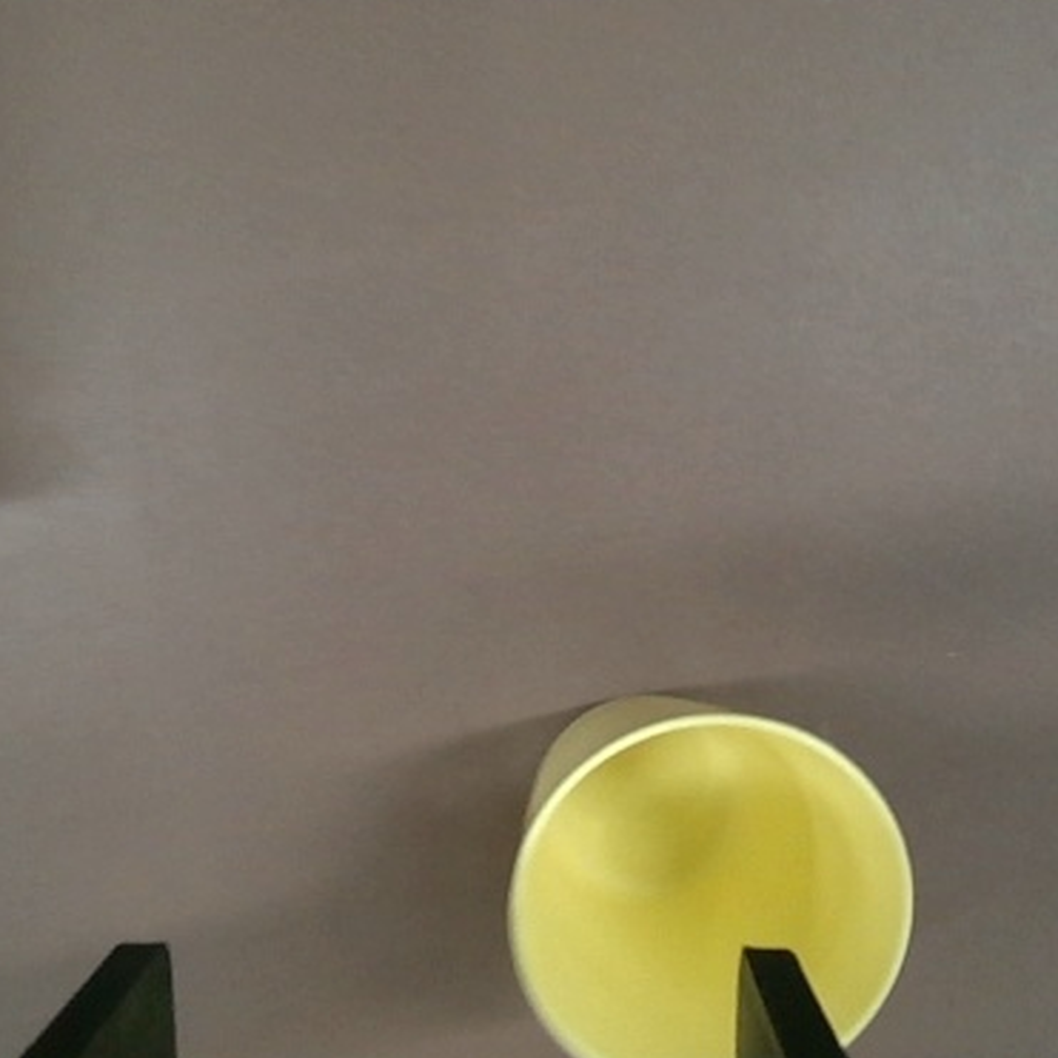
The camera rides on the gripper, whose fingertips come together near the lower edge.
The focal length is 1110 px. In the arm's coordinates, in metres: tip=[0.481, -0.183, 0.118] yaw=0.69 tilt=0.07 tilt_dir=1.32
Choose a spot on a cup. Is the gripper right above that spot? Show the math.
Cup: at (700, 836)
Spot straight below the gripper: (457, 829)
Offset right in the image ≈ 0.061 m
Offset up in the image ≈ -0.001 m
Image right, in the arm's axes = (cos(yaw), sin(yaw)) = (cos(0.69), sin(0.69)) = (0.771, 0.637)
Image up, in the arm's axes = (-sin(yaw), cos(yaw)) = (-0.637, 0.771)
Move = offset right × image right + offset up × image up = 0.061 × (0.771, 0.637) + (-0.001) × (-0.637, 0.771) = (0.048, 0.038) m
Goal = tip + move = (0.481, -0.183) + (0.048, 0.038) = (0.529, -0.145) m
Length of the move = √(0.048² + 0.038²) = 0.061 m
Lined up (within 0.02 m)? 0.061 ≥ 0.02, so no
